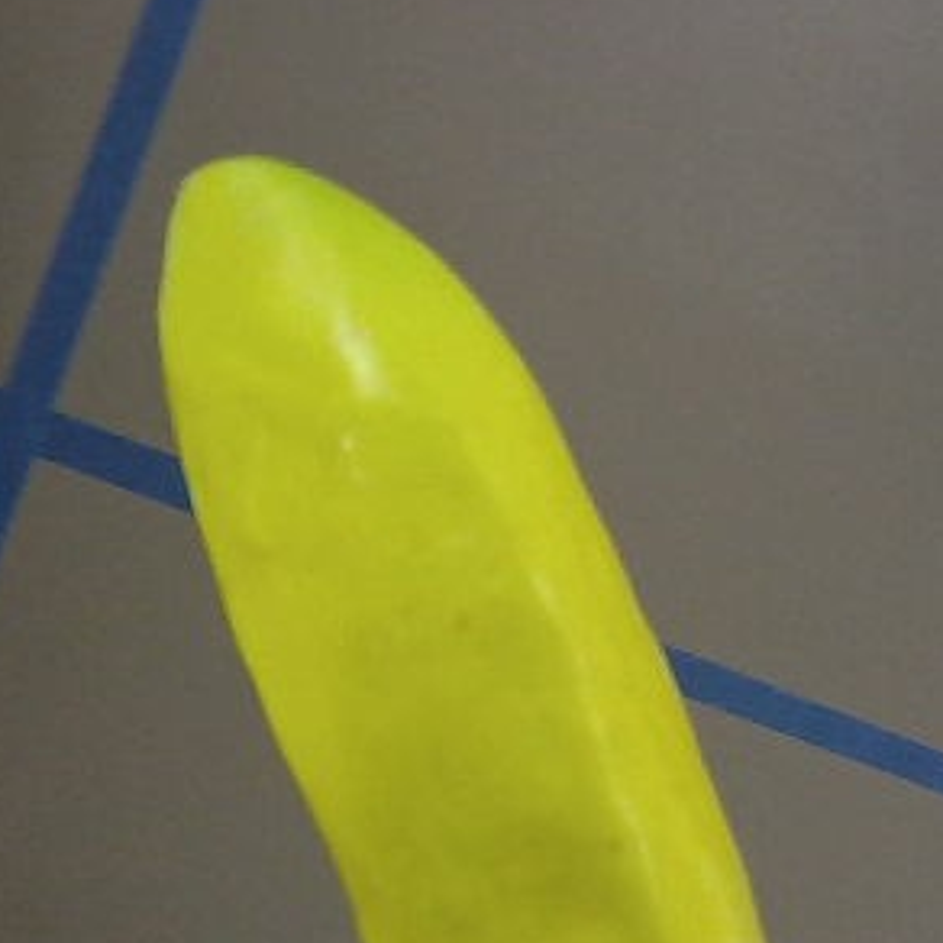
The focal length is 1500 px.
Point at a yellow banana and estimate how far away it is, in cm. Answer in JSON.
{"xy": [456, 663], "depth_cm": 15.6}
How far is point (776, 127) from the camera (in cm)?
36.0
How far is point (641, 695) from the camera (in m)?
0.167
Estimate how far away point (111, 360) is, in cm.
30.7
